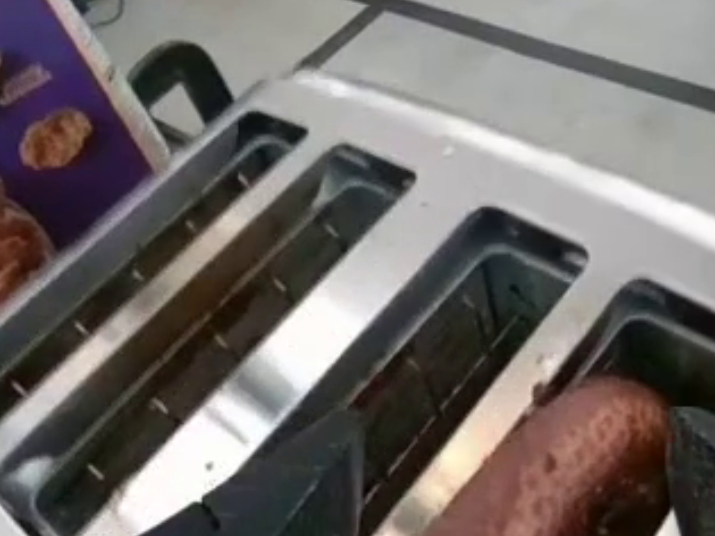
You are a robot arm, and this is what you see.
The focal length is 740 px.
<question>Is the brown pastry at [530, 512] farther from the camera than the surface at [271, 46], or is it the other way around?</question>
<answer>surface at [271, 46]</answer>
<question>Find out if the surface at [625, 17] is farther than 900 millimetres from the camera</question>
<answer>Yes</answer>
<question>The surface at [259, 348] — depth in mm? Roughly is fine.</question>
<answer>188</answer>
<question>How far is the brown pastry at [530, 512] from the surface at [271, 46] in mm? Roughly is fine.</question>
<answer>2077</answer>
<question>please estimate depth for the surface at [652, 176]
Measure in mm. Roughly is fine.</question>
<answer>1375</answer>
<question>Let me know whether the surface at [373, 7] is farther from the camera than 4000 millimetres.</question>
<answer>No</answer>
